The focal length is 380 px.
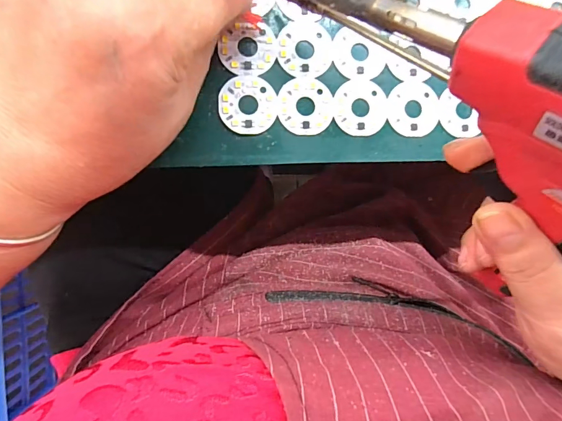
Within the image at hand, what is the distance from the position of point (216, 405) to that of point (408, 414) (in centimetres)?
7.4

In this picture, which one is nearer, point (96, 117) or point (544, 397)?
point (96, 117)

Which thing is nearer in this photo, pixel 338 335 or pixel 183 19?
pixel 183 19

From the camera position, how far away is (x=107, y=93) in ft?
0.435

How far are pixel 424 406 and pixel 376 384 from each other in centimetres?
2.0

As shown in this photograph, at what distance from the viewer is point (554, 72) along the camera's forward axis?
0.331 feet

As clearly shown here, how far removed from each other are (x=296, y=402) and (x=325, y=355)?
0.035 m

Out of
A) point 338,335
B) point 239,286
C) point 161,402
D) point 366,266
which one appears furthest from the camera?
point 366,266

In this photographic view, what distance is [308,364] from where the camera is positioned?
16.5 centimetres

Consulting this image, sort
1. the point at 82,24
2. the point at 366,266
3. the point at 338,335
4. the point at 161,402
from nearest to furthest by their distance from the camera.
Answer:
the point at 82,24 < the point at 161,402 < the point at 338,335 < the point at 366,266

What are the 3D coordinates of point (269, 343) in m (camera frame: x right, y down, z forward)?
(-0.005, 0.065, 0.183)

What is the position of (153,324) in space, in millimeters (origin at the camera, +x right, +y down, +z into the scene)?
(-86, 78, 260)

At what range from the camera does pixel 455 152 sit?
16.7cm

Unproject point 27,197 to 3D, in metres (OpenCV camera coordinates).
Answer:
(-0.100, -0.005, 0.154)

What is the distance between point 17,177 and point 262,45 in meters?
0.130

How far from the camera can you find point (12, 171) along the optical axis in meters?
0.148

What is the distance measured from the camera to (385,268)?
11.23 inches

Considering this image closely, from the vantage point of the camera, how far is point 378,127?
0.685 ft

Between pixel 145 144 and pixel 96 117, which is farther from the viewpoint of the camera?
pixel 145 144

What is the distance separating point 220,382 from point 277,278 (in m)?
0.117

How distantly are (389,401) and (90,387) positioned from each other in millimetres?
124

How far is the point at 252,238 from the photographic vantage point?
1.012ft

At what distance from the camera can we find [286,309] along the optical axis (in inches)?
8.93
